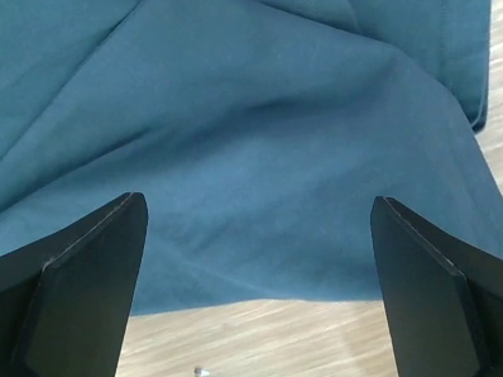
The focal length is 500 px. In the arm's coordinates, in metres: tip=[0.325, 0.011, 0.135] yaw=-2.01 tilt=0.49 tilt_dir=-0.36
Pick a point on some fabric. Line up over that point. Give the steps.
Fabric: at (244, 44)
Going straight down, the gripper lands at: (267, 106)
Offset right in the picture: about -0.012 m
Offset up in the picture: about 0.028 m
Picture right, in the arm's axes = (cos(yaw), sin(yaw)) = (cos(-2.01), sin(-2.01)) = (-0.425, -0.905)
Picture up, in the arm's axes = (-sin(yaw), cos(yaw)) = (0.905, -0.425)
Move = offset right * picture right + offset up * picture up = -0.012 * (-0.425, -0.905) + 0.028 * (0.905, -0.425) = (0.030, -0.001) m
Goal = tip + move = (0.325, 0.011) + (0.030, -0.001) = (0.355, 0.010) m
Length of the move = sqrt(0.030^2 + (-0.001)^2) = 0.030 m
Lined up to begin with (within 0.02 m)? 0.030 >= 0.02, so no
